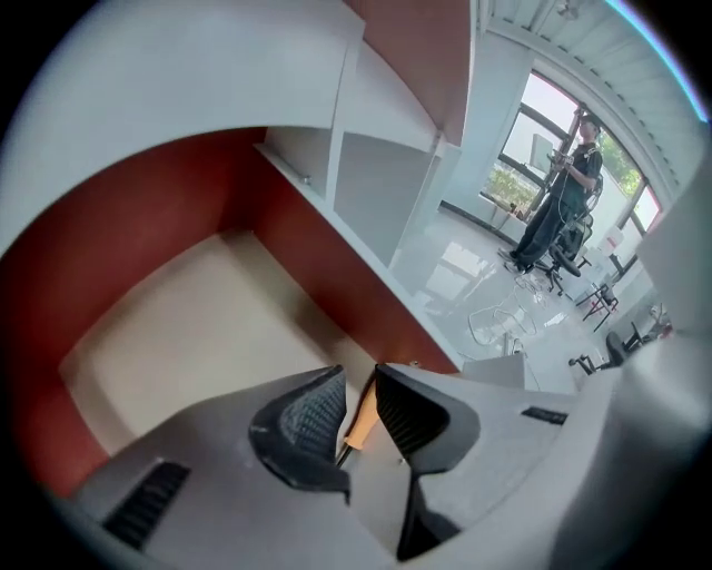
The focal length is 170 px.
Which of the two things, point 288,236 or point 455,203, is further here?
point 455,203

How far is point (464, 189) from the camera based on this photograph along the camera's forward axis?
81.44 inches

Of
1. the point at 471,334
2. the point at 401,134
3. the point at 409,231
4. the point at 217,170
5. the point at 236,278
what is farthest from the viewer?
the point at 409,231

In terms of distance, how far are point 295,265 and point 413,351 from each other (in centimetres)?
14.5

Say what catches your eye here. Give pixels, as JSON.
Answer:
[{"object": "roomy drawer", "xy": [168, 335]}]

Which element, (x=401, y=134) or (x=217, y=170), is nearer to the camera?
(x=217, y=170)

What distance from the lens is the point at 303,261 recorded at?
15.6cm

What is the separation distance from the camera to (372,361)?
0.623 feet

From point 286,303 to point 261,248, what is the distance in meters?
0.07

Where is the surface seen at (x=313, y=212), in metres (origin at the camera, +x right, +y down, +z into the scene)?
(-0.034, -0.052, 0.117)

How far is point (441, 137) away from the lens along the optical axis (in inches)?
15.94

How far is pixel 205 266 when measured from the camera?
139 mm

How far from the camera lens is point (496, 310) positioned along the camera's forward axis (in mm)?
1013

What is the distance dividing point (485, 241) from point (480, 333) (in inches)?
64.61

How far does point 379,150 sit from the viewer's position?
504 millimetres

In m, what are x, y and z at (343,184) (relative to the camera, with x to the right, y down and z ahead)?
(-0.067, -0.414, 0.653)

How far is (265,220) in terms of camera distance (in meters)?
0.15

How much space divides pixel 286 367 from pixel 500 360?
0.650ft
